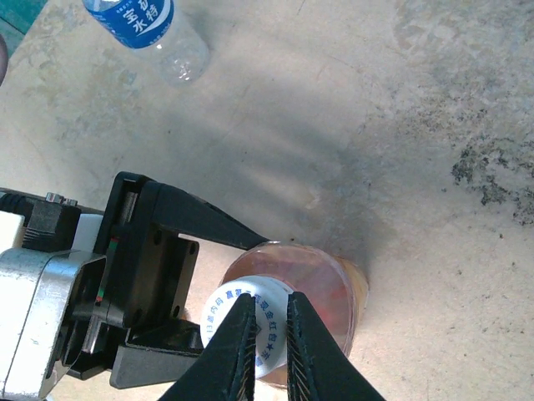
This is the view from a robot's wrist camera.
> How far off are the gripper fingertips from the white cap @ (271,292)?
0.2in
